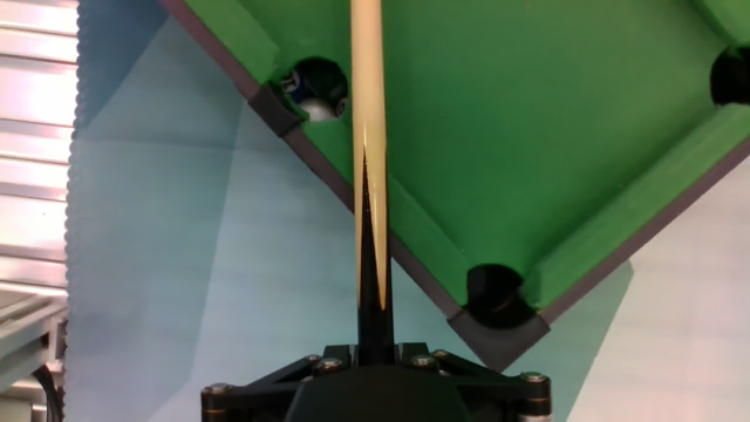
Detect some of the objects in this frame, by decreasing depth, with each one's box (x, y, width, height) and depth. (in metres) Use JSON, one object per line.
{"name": "billiard ball", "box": [299, 97, 39, 25], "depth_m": 0.302}
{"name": "billiard ball", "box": [281, 69, 32, 35], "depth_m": 0.301}
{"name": "green mini pool table", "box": [162, 0, 588, 369], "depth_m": 0.287}

